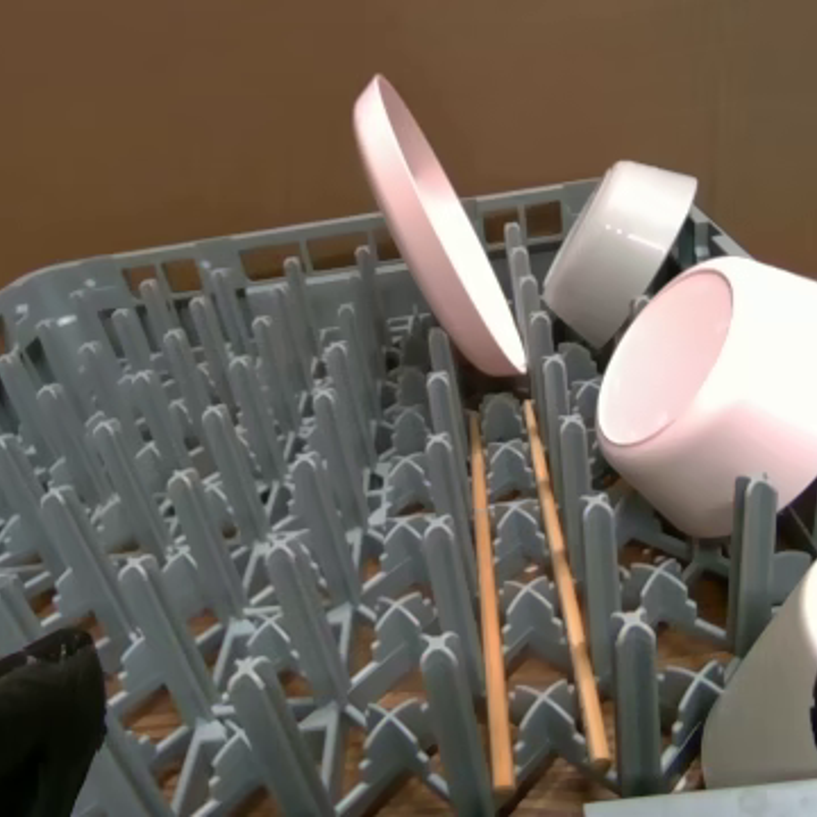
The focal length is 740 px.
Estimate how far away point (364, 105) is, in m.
0.369
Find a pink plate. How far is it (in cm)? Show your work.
Location: (436, 237)
Edge pixels: (363, 93), (504, 375)
Span in the image = √((504 - 363)² + (375 - 93)²) = 315 px
Physical span ≈ 16.0 cm
Depth = focal length · physical span / span in the image = 740 · 16.0 / 315 = 37.6 cm
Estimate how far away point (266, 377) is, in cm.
48.5
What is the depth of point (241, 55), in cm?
53.4
